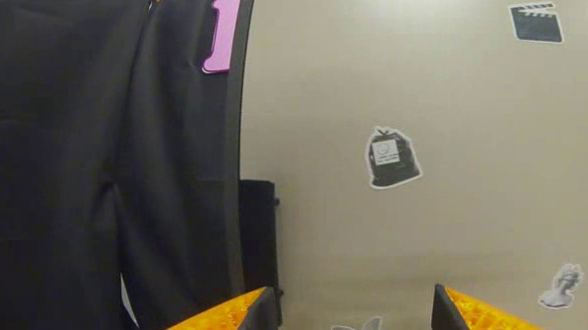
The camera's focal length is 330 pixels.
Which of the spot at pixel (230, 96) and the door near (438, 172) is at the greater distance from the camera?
the spot at pixel (230, 96)
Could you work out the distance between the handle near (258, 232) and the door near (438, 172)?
15.1 centimetres
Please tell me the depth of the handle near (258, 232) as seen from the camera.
24.8 centimetres
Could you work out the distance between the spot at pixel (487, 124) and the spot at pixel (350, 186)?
12.4 centimetres
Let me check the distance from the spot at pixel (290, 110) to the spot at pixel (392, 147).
9.4 centimetres
